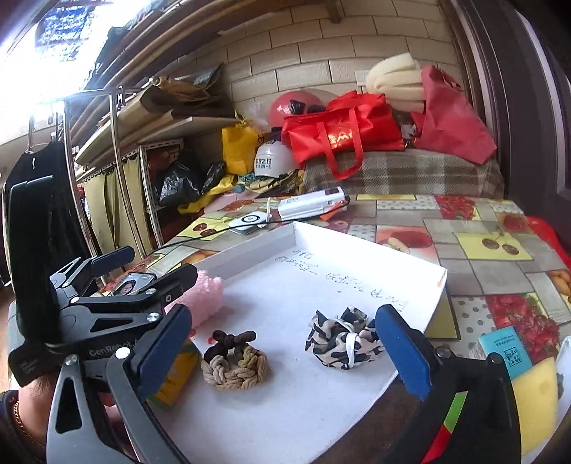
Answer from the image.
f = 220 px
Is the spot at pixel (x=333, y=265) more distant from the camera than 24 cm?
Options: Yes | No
Yes

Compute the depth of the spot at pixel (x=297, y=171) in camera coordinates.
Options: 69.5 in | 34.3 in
34.3 in

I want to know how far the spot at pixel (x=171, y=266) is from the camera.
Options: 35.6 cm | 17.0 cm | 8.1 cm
35.6 cm

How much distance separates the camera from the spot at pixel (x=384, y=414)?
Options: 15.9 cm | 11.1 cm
11.1 cm

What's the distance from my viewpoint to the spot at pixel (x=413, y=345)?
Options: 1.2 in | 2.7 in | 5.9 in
2.7 in

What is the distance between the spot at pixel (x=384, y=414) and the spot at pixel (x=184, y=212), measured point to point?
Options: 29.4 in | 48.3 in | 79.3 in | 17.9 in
48.3 in

